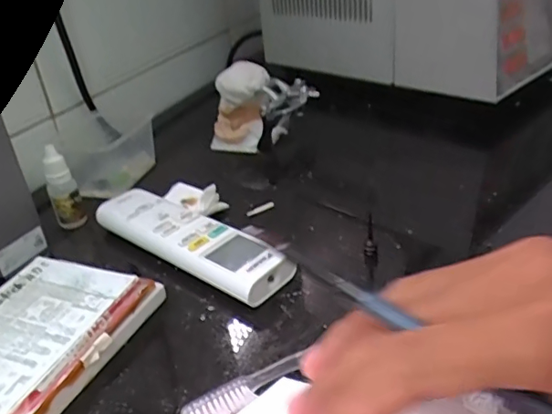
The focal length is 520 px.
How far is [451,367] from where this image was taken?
0.143m

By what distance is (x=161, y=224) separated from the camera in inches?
15.11

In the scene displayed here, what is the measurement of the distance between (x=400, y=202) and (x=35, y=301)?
1.614 ft

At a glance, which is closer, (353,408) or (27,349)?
(353,408)

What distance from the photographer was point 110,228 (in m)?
0.412

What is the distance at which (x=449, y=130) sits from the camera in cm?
60.8

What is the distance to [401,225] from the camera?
72.2 centimetres

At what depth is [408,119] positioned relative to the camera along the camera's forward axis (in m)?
0.649

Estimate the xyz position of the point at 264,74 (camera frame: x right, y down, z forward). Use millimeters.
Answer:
(-13, -142, 560)

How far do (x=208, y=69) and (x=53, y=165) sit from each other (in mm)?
586

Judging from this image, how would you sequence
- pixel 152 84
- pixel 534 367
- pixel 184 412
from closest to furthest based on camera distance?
pixel 534 367
pixel 184 412
pixel 152 84

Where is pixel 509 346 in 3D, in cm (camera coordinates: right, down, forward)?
(6.2, 3.7, 14.0)

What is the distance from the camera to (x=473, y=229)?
67.5 cm

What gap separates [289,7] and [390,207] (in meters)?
0.309

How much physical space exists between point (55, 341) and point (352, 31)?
1.753 ft

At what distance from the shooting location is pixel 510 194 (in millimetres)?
600

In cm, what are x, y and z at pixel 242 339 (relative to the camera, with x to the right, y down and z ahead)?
(-1.9, 7.7, 30.2)

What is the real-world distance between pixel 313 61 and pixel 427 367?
650mm

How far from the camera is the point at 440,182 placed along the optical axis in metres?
0.632

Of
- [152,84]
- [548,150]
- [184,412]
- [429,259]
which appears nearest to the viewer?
[184,412]

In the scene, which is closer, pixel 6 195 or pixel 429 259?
pixel 6 195

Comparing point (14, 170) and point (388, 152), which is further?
point (388, 152)

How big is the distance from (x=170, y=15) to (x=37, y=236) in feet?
2.039
